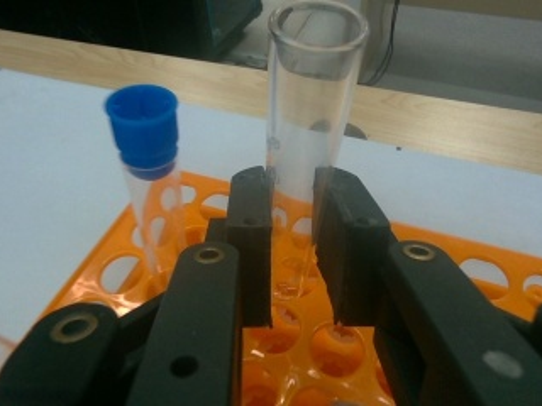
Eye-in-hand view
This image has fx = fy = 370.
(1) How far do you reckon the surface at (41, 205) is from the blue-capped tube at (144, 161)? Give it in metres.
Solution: About 0.201 metres.
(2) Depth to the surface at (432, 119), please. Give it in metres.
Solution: About 0.314 metres.
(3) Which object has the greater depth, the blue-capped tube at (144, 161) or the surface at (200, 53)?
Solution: The surface at (200, 53).
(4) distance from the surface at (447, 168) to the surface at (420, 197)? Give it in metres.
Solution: About 0.035 metres.
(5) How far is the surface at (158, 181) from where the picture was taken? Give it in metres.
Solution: About 0.095 metres.
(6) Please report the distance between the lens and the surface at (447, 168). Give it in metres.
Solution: About 0.247 metres.
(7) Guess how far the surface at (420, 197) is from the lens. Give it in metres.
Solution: About 0.231 metres.
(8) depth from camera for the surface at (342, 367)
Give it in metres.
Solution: About 0.122 metres.
